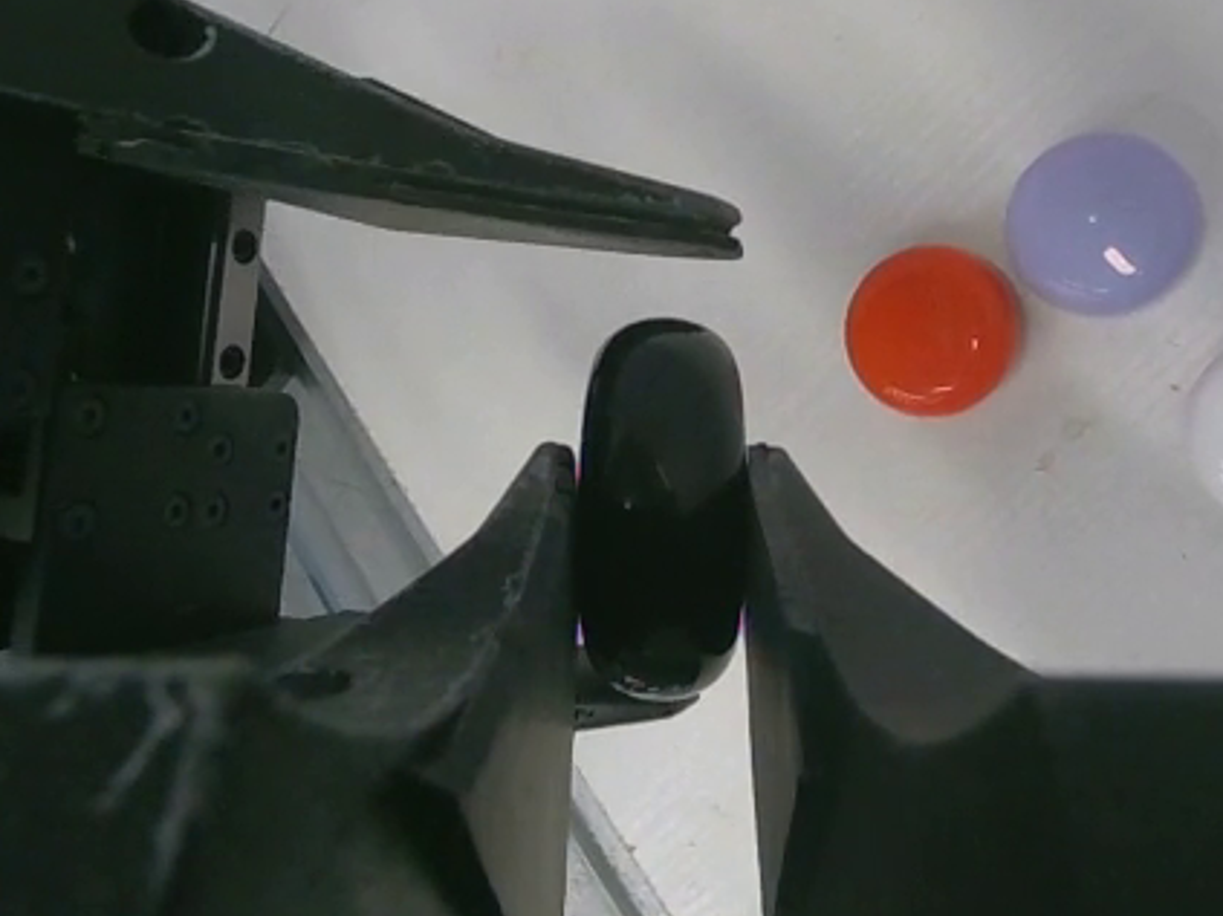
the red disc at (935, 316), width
~48 mm
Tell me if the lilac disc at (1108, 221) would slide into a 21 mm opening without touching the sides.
no
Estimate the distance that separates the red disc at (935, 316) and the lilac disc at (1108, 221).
~52 mm
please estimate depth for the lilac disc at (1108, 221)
~294 mm
